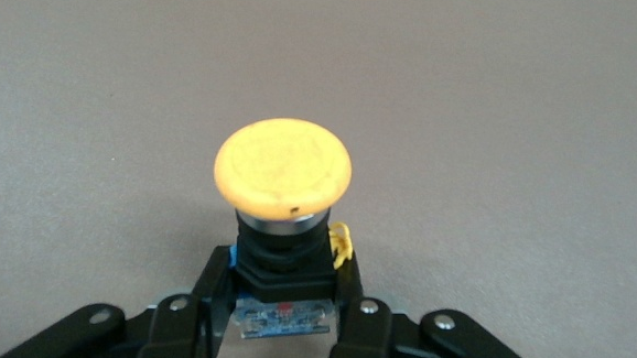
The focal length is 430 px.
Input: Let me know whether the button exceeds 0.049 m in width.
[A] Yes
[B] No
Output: B
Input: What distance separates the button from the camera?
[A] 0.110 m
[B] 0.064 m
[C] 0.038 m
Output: A
